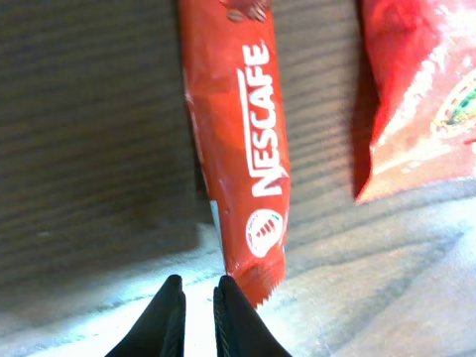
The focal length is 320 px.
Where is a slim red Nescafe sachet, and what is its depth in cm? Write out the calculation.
Location: (230, 65)
Opposite edges: (198, 155), (287, 145)
Apparent size = √((287 - 198)² + (155 - 145)²) = 90 px
True size ≈ 2.7 cm
Depth = focal length · true size / apparent size = 320 · 2.7 / 90 = 9.6 cm
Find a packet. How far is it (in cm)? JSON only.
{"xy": [437, 40], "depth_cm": 9.4}
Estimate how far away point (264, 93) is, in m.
0.094
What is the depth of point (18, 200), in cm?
9.7
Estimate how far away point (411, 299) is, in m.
0.141
